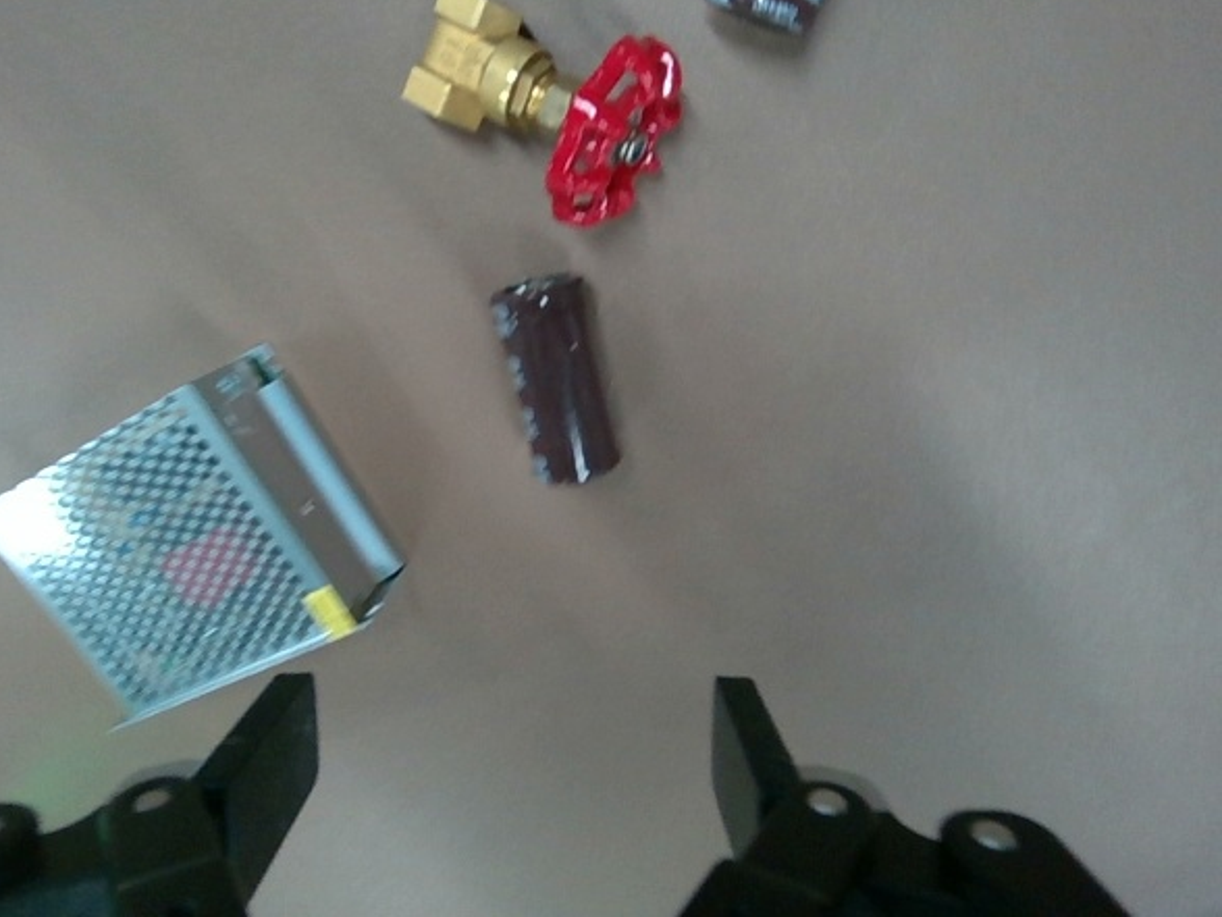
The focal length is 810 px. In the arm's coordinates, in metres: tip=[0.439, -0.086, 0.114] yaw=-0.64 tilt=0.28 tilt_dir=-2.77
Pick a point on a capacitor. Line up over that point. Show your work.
Capacitor: pixel (558, 375)
Where the gripper would land: (587, 489)
Gap right in the image ≈ -0.007 m
Gap up in the image ≈ 0.046 m
Image right, in the arm's axes = (cos(yaw), sin(yaw)) = (cos(-0.64), sin(-0.64)) = (0.802, -0.597)
Image up, in the arm's axes = (-sin(yaw), cos(yaw)) = (0.597, 0.802)
Move = gap right × image right + gap up × image up = -0.007 × (0.802, -0.597) + 0.046 × (0.597, 0.802) = (0.022, 0.041) m
Goal = tip + move = (0.439, -0.086) + (0.022, 0.041) = (0.461, -0.045) m
Length of the move = √(0.022² + 0.041²) = 0.047 m
Lined up already (within 0.02 m)? 0.047 ≥ 0.02, so no
